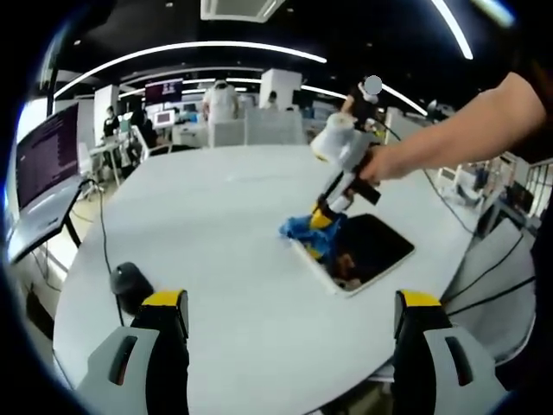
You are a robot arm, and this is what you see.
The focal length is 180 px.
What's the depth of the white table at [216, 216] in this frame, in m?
The depth is 0.384 meters.
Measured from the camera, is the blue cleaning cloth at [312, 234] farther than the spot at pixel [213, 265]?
yep
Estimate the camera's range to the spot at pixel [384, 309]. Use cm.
It's 21.1 centimeters away.
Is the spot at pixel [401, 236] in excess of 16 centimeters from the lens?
yep
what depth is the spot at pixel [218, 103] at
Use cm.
It's about 190.4 centimeters away.
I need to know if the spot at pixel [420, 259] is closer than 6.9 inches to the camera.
nope
